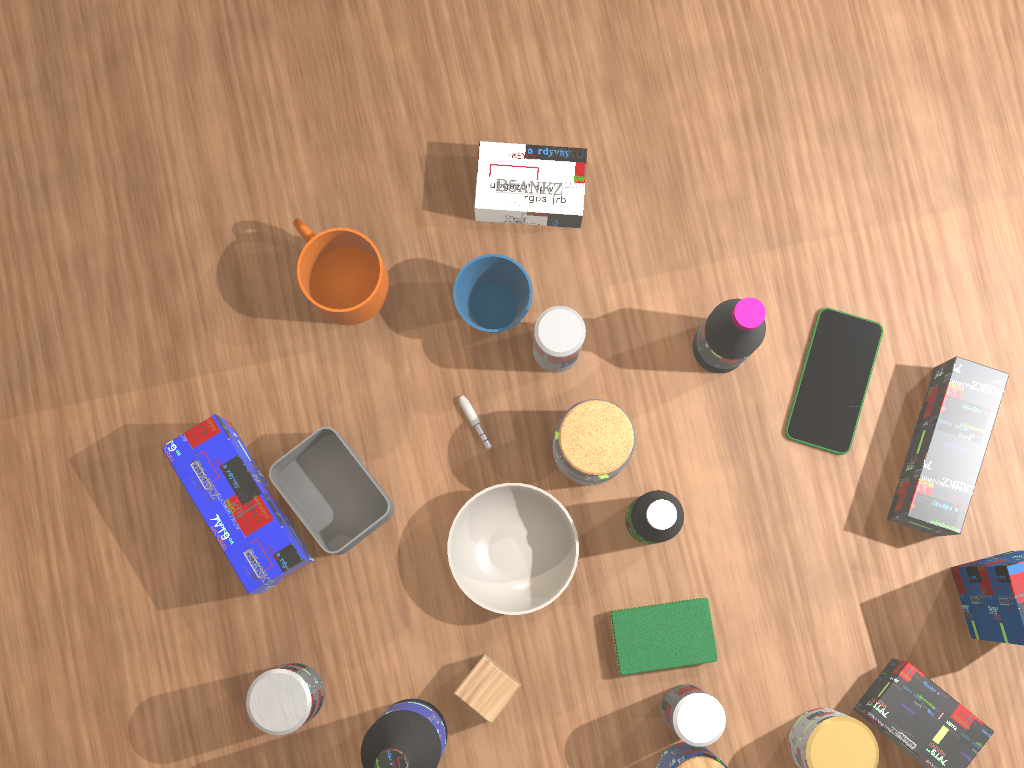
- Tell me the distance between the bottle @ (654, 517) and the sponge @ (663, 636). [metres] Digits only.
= 0.17
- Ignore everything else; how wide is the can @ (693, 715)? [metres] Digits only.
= 0.05
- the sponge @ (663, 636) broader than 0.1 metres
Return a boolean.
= False
